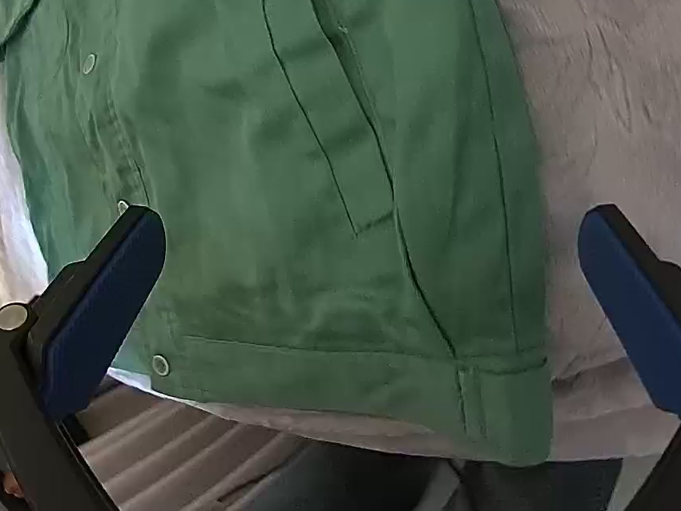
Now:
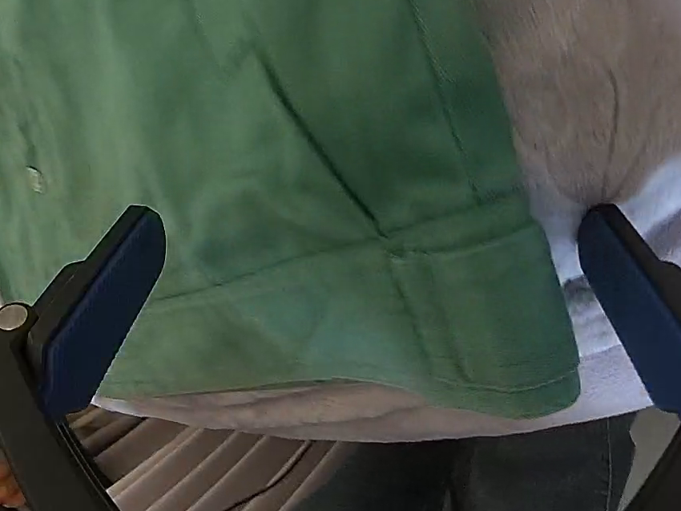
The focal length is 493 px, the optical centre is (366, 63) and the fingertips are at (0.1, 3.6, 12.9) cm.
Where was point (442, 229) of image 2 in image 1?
[492, 361]
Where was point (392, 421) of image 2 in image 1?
[405, 440]
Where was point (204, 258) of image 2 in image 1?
[316, 335]
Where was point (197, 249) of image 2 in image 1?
[311, 329]
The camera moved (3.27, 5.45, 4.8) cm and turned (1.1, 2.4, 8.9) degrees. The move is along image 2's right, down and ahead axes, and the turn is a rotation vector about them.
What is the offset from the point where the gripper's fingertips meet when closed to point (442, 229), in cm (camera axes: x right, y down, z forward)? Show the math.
In image 1: (492, 361)
Lens distortion: too large to triangulate
Estimated depth ≈ 11.0 cm
Right of the camera ≈ 1.8 cm
Down from the camera ≈ 3.9 cm
From the fingertips = (right, down, depth) − fingertips = (1.8, 3.9, 11.0) − (0.1, 3.6, 12.9) = (1.7, 0.3, -1.9) cm
Between the fingers? yes
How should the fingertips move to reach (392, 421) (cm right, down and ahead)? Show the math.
In image 1: (405, 440)
Lens distortion: too large to triangulate
Estimated depth ≈ 14.1 cm
Right of the camera ≈ 0.9 cm
Down from the camera ≈ 12.7 cm
From the fingertips = (right, down, depth) − fingertips = (0.9, 12.7, 14.1) − (0.1, 3.6, 12.9) = (0.8, 9.1, 1.2) cm
Between the fingers? no
